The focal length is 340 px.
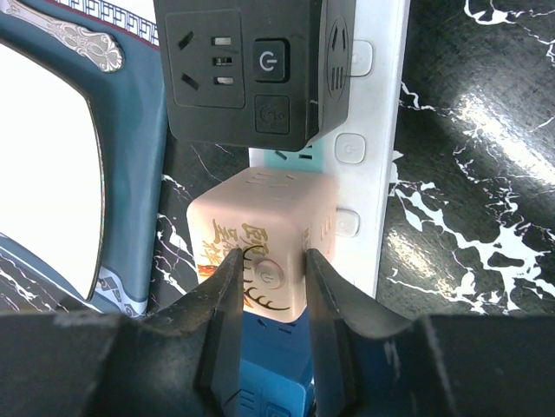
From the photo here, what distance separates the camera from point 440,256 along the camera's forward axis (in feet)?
0.685

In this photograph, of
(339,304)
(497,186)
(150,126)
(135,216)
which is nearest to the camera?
(339,304)

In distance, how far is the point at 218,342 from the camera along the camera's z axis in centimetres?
7.4

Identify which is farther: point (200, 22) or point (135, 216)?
point (135, 216)

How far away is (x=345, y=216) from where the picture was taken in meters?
0.184

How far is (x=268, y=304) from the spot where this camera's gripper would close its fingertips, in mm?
22

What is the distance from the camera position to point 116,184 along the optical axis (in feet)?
0.918

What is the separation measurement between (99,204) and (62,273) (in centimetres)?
11.6

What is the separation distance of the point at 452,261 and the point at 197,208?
0.157 m

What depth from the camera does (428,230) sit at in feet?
0.672

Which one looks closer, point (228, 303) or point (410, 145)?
point (228, 303)

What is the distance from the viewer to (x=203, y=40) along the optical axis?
0.116 m

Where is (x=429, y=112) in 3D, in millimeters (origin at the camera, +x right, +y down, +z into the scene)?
(78, -52, 178)

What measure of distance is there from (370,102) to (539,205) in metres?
0.107

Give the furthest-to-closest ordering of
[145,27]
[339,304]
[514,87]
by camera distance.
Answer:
[145,27] > [514,87] > [339,304]

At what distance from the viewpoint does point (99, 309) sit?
383mm

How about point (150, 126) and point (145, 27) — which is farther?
point (150, 126)

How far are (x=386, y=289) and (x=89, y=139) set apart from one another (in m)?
0.238

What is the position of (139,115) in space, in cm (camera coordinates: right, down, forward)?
(-10.1, -6.9, 24.2)

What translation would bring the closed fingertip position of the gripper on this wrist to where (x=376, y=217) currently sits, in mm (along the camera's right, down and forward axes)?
(53, -16, 31)

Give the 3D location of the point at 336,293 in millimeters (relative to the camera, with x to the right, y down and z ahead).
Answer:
(16, 23, 95)

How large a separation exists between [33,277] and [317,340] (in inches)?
17.89

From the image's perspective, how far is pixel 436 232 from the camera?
20.3 cm

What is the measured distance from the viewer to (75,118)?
9.52 inches

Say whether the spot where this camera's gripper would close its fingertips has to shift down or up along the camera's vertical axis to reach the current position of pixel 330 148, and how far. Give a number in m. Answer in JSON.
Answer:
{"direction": "up", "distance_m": 0.051}

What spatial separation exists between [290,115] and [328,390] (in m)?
0.084

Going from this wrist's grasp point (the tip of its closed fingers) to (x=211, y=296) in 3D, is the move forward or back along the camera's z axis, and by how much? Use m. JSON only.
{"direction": "back", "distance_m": 0.057}
